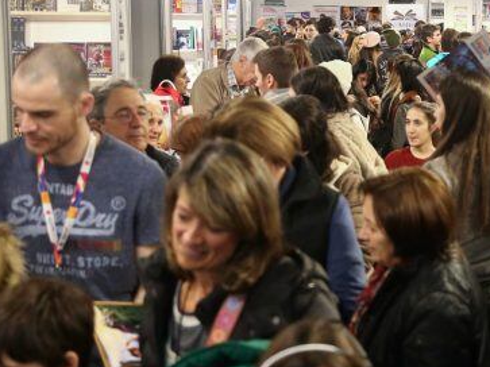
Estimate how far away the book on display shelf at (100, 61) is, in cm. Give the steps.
Opposite edges: (98, 42), (98, 77)
True size ≈ 29.1 cm
Apparent size = 77 - 42 = 35 px
Focal length ≈ 1180 px
Distance = focal length * true size / apparent size = 1180 * 29.1 / 35 = 981.1 cm
